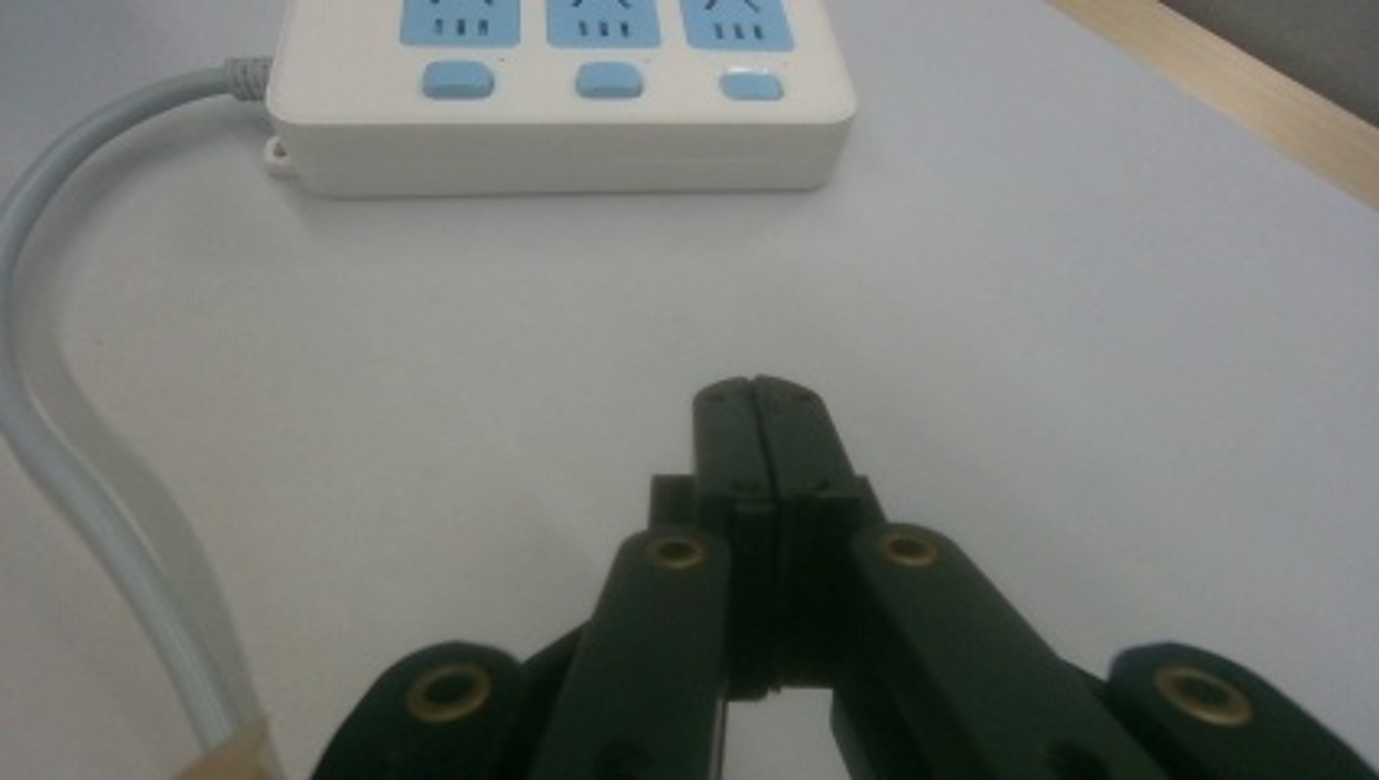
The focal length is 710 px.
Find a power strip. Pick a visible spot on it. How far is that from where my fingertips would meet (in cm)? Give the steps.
Where the fingertips would meet: pixel (744, 430), depth ≈ 11.2 cm
Power strip: pixel (443, 95), depth ≈ 19.4 cm
Forward = object depth − fingertip depth = 19.4 − 11.2 = 8.2 cm
Right of the fingertips ≈ -7.6 cm
Down from the fingertips ≈ -8.7 cm
Total distance = √(forward² + right² + down²) = √(8.2² + (-7.6)² + (-8.7)²) = 14.2 cm
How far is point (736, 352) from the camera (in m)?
0.199
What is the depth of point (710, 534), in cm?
7.6
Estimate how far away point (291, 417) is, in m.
0.175
